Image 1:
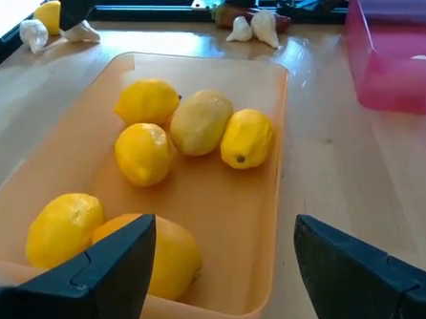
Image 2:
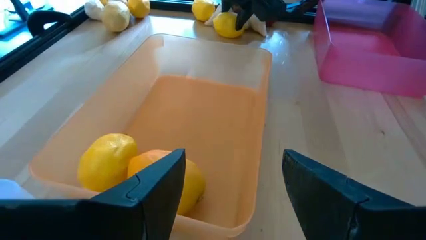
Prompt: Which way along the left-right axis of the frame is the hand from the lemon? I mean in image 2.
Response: right

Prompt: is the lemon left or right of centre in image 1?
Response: left

